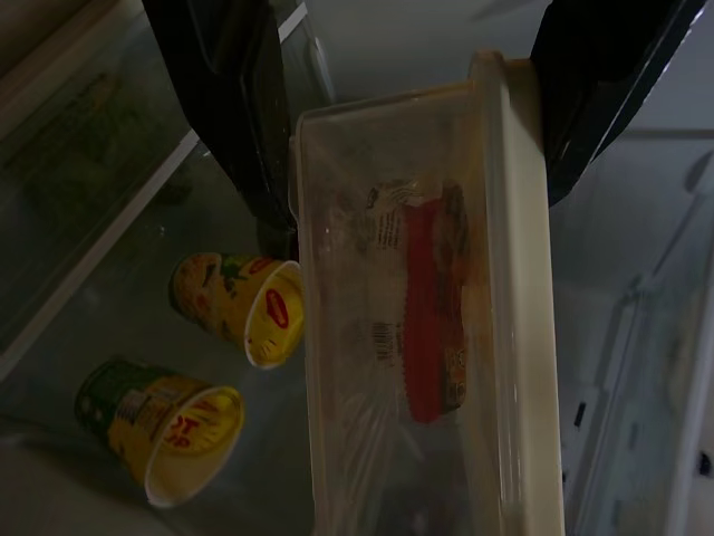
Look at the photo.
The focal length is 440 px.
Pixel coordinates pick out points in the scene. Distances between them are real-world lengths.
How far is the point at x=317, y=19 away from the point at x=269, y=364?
0.352 m

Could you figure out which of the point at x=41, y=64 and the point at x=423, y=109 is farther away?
the point at x=41, y=64

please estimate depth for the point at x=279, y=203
0.103 m

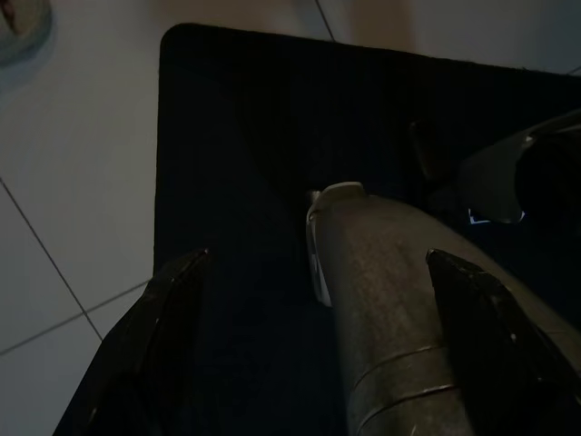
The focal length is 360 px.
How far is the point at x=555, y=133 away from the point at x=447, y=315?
0.286 m

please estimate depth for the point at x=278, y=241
0.597 m

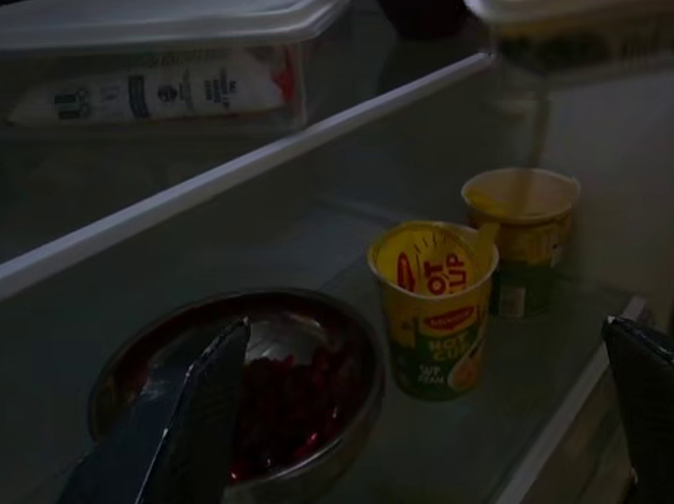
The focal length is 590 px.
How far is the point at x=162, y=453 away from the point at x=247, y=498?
0.250 m

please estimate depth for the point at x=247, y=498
0.299 m

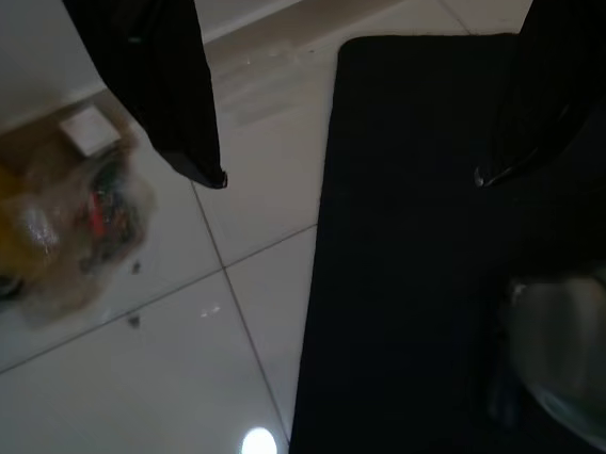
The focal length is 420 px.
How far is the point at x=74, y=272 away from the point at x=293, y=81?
0.547 m

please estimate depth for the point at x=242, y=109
0.841 m

